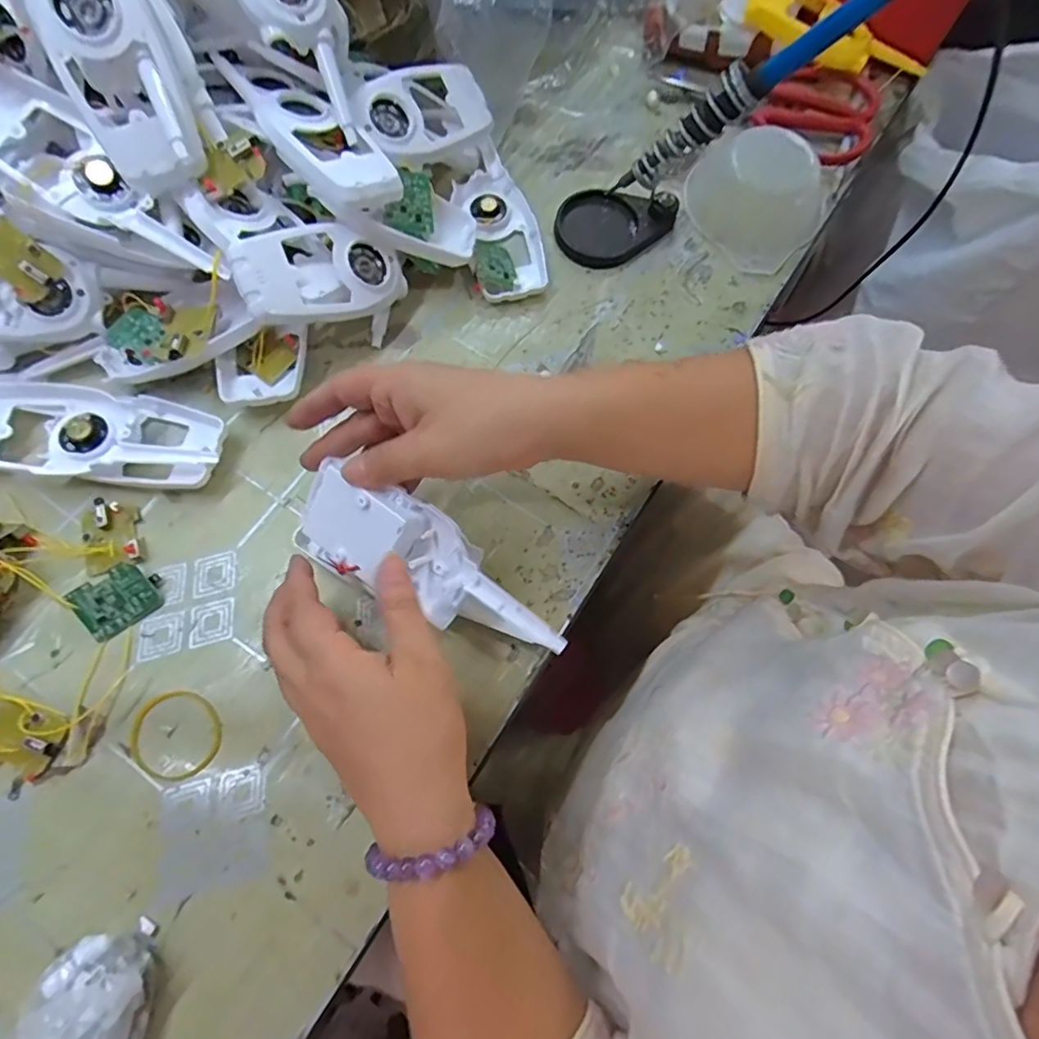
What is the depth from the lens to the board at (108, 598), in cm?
33.8
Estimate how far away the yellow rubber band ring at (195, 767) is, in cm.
31.9
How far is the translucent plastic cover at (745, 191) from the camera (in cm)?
43.2
